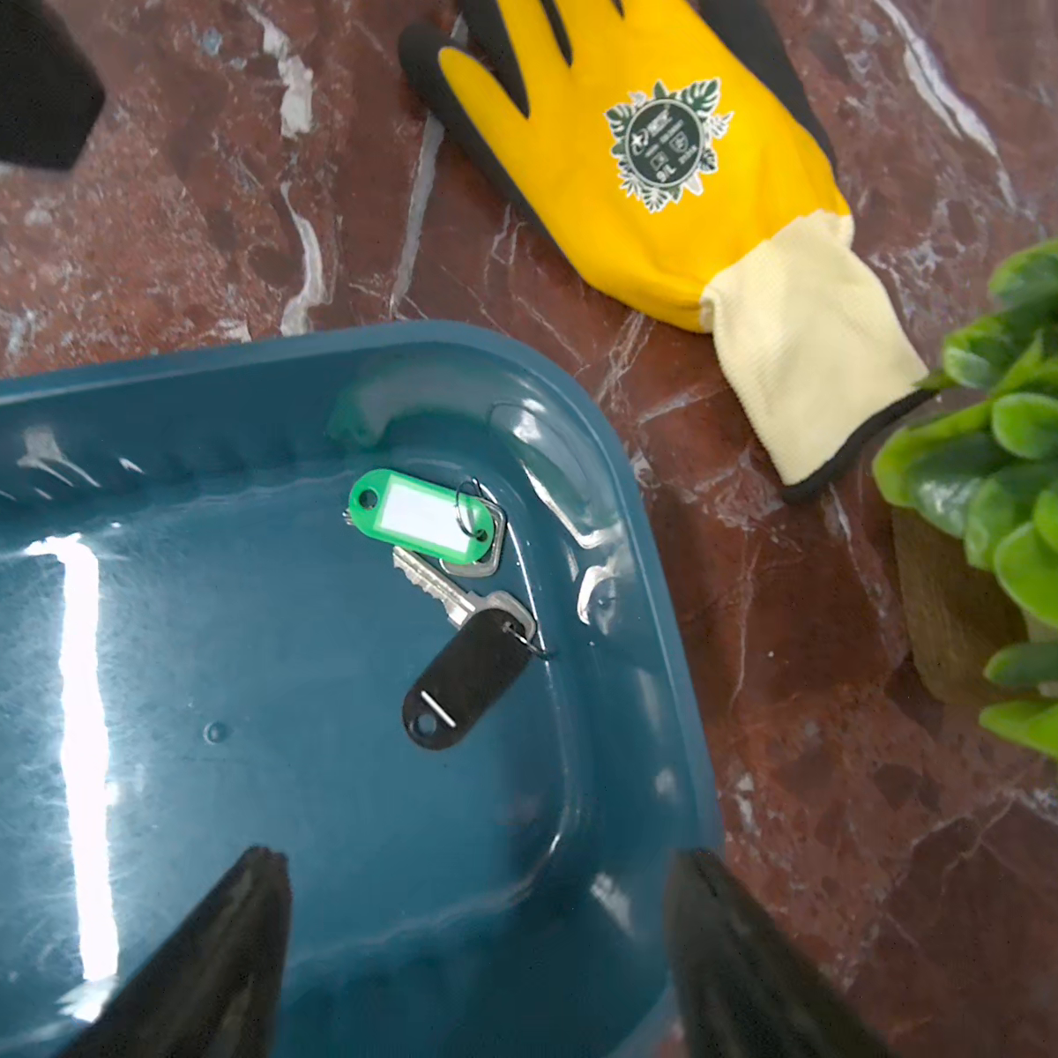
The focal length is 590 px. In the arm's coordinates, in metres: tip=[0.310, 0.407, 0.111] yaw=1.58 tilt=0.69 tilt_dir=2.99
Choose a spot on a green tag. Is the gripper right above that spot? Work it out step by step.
Green tag: pixel (425, 518)
Going straight down, the gripper lands at: (437, 772)
Offset right in the image ~ -0.006 m
Offset up in the image ~ 0.075 m
Image right, in the arm's axes = (cos(yaw), sin(yaw)) = (cos(1.58), sin(1.58)) = (-0.009, 1.000)
Image up, in the arm's axes = (-sin(yaw), cos(yaw)) = (-1.000, -0.009)
Move = offset right * image right + offset up * image up = -0.006 * (-0.009, 1.000) + 0.075 * (-1.000, -0.009) = (-0.075, -0.007) m
Target = tip + move = (0.310, 0.407) + (-0.075, -0.007) = (0.235, 0.400) m
Length of the move = sqrt((-0.075)**2 + (-0.007)**2) = 0.075 m
Lined up (within 0.02 m)? 0.075 >= 0.02, so no
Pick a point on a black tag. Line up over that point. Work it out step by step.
Black tag: pixel (466, 679)
Going straight down, the gripper lands at: (437, 772)
Offset right in the image ~ 0.009 m
Offset up in the image ~ 0.027 m
Image right, in the arm's axes = (cos(yaw), sin(yaw)) = (cos(1.58), sin(1.58)) = (-0.009, 1.000)
Image up, in the arm's axes = (-sin(yaw), cos(yaw)) = (-1.000, -0.009)
Move = offset right * image right + offset up * image up = 0.009 * (-0.009, 1.000) + 0.027 * (-1.000, -0.009) = (-0.027, 0.009) m
Target = tip + move = (0.310, 0.407) + (-0.027, 0.009) = (0.283, 0.416) m
Length of the move = sqrt((-0.027)**2 + 0.009**2) = 0.028 m
Lined up already (within 0.02 m)? 0.028 >= 0.02, so no
